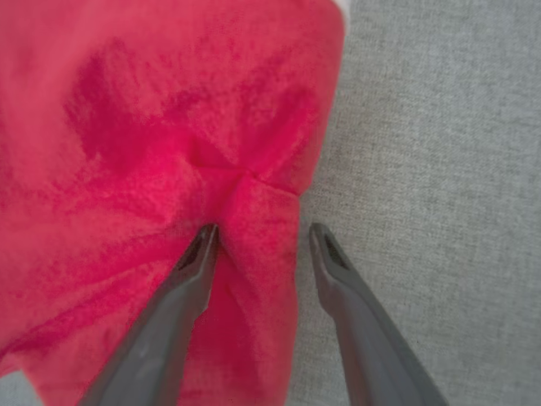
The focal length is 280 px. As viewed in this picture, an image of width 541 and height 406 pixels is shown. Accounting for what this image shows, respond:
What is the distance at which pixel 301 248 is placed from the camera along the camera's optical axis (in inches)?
4.08

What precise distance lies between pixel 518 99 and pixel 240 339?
0.132 meters

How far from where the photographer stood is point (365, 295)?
0.073 metres

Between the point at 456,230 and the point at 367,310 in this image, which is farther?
the point at 456,230

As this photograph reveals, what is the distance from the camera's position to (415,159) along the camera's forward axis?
9.7 cm

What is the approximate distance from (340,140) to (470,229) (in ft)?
0.177

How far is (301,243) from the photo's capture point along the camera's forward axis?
0.340 ft

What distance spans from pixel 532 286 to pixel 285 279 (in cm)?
8.2

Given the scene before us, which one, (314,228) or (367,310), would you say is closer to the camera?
(367,310)

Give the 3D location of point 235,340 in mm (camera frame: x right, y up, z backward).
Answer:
(-13, -51, -103)

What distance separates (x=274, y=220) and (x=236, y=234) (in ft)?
0.049

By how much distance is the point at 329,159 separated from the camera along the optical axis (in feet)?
0.336

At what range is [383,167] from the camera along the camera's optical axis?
0.324ft

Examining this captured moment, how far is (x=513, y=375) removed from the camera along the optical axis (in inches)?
3.48

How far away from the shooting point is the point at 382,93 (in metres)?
0.101

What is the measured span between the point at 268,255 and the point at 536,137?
0.332 feet

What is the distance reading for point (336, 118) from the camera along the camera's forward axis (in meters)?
0.103

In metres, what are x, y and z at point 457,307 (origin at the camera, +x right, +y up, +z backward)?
(0.064, -0.035, -0.092)

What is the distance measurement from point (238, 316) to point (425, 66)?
0.116 metres

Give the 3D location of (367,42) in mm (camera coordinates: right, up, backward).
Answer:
(37, 62, -104)
